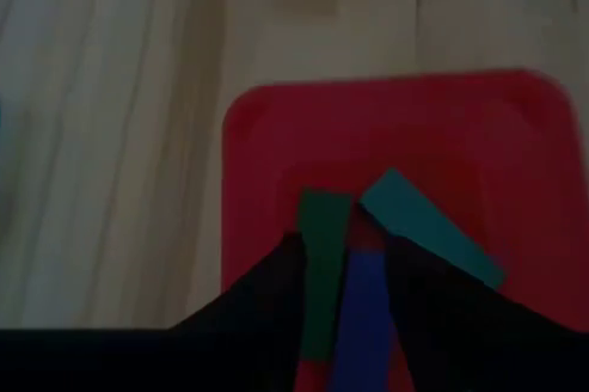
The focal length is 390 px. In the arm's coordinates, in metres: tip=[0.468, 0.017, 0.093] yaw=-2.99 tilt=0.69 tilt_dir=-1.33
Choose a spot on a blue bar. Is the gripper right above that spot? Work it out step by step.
Blue bar: pixel (362, 314)
Where the gripper would land: (348, 280)
Offset right in the image ~ 0.006 m
Offset up in the image ~ -0.014 m
Image right, in the arm's axes = (cos(yaw), sin(yaw)) = (cos(-2.99), sin(-2.99)) = (-0.989, -0.151)
Image up, in the arm's axes = (-sin(yaw), cos(yaw)) = (0.151, -0.989)
Move = offset right * image right + offset up * image up = 0.006 * (-0.989, -0.151) + (-0.014) * (0.151, -0.989) = (-0.008, 0.013) m
Goal = tip + move = (0.468, 0.017) + (-0.008, 0.013) = (0.460, 0.030) m
Distance to move = sqrt((-0.008)**2 + 0.013**2) = 0.015 m
Lined up (within 0.02 m)? 0.015 < 0.02, so yes
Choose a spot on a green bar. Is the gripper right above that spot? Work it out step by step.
Green bar: pixel (324, 240)
Where the gripper would land: (348, 280)
Offset right in the image ~ -0.011 m
Offset up in the image ~ 0.019 m
Image right, in the arm's axes = (cos(yaw), sin(yaw)) = (cos(-2.99), sin(-2.99)) = (-0.989, -0.151)
Image up, in the arm's axes = (-sin(yaw), cos(yaw)) = (0.151, -0.989)
Move = offset right * image right + offset up * image up = -0.011 * (-0.989, -0.151) + 0.019 * (0.151, -0.989) = (0.014, -0.017) m
Goal = tip + move = (0.468, 0.017) + (0.014, -0.017) = (0.482, 0.000) m
Distance to move = sqrt(0.014**2 + (-0.017)**2) = 0.022 m
Lined up (within 0.02 m)? 0.022 >= 0.02, so no
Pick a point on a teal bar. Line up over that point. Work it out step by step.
Teal bar: pixel (424, 232)
Where the gripper would land: (348, 280)
Offset right in the image ~ 0.036 m
Offset up in the image ~ 0.022 m
Image right, in the arm's axes = (cos(yaw), sin(yaw)) = (cos(-2.99), sin(-2.99)) = (-0.989, -0.151)
Image up, in the arm's axes = (-sin(yaw), cos(yaw)) = (0.151, -0.989)
Move = offset right * image right + offset up * image up = 0.036 * (-0.989, -0.151) + 0.022 * (0.151, -0.989) = (-0.032, -0.027) m
Goal = tip + move = (0.468, 0.017) + (-0.032, -0.027) = (0.436, -0.010) m
Distance to move = sqrt((-0.032)**2 + (-0.027)**2) = 0.042 m
Lined up to begin with (within 0.02 m)? 0.042 >= 0.02, so no
